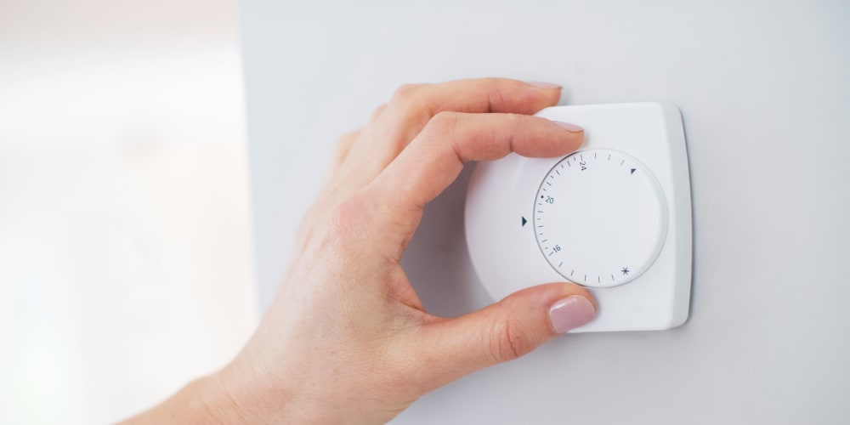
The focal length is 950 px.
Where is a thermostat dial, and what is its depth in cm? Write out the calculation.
Pixel: (599, 218)
Edges: (592, 149), (608, 286)
Size in the image = sqrt((608 - 592)^2 + (286 - 149)^2) = 138 px
Actual size: about 4.9 cm
Distance = focal length * actual size / size in the image = 950 * 4.9 / 138 = 33.7 cm
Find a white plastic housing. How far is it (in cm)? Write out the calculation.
Pixel: (592, 217)
Edges: (467, 229), (689, 206)
Size in the image = sqrt((689 - 467)^2 + (229 - 206)^2) = 223 px
Actual size: about 8.0 cm
Distance = focal length * actual size / size in the image = 950 * 8.0 / 223 = 34.1 cm
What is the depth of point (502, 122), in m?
0.340
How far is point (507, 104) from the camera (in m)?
0.360
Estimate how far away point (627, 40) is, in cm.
34.8
